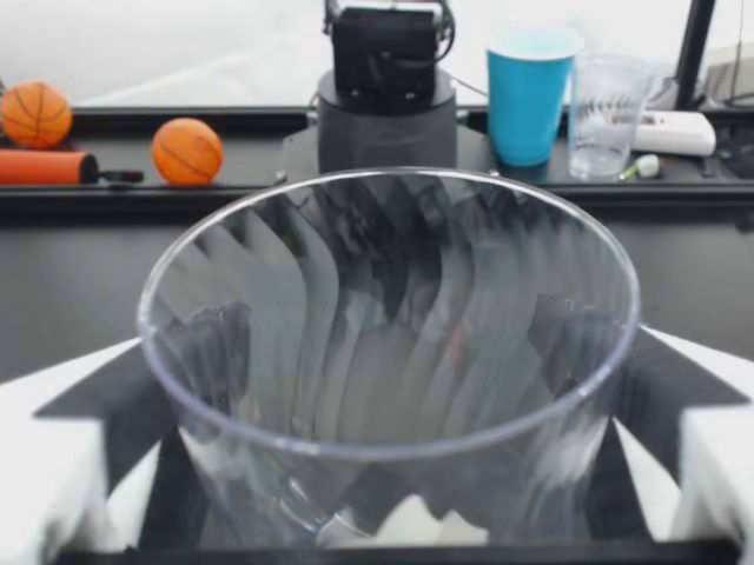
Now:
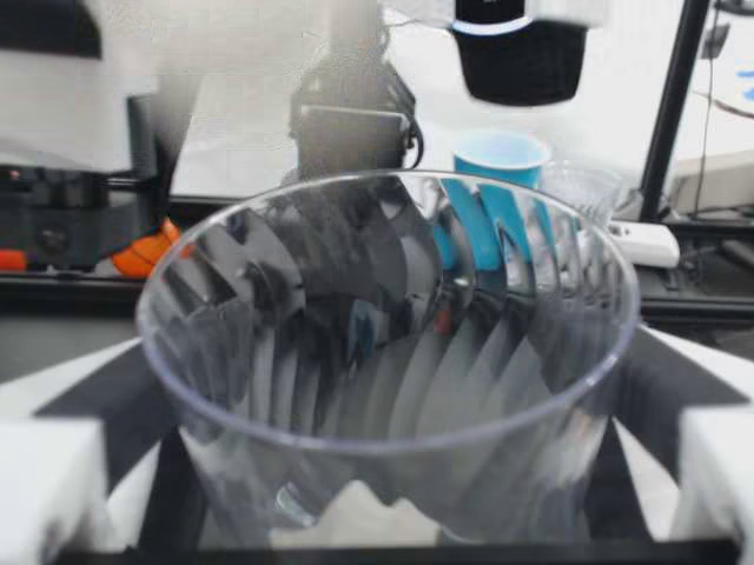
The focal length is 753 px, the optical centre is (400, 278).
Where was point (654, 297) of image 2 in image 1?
[690, 183]
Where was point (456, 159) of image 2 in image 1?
[489, 53]
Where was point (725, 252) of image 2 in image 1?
out of view
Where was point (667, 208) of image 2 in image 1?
[703, 96]
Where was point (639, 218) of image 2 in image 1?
[674, 106]
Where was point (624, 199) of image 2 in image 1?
[659, 88]
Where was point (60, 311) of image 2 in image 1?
[113, 216]
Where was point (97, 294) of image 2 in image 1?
[146, 200]
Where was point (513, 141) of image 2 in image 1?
[546, 32]
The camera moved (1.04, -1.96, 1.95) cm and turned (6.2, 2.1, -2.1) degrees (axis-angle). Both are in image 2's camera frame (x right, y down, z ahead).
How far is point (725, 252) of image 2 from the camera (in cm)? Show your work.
In image 1: out of view, so can't triangulate
Depth by eye ≈ 77.1 cm
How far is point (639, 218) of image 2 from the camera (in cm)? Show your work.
In image 1: (674, 106)
Lens distortion: small
Without the rotation = (674, 106) rotated by (-6.2, -2.1, 2.1) degrees = (643, 201)
Disparity in y = 201 - 218 = -17 px
Pixels from centre = 201 - 278 = -77 px
Depth = (focal length · move down - pixels from centre · move ahead) / disparity = (753 · (-1.96) - (-77) · 1.95) / (-17) = (-1475.88 - (-150.15)) / (-17) = -1325.73 / (-17) = 78.0 cm
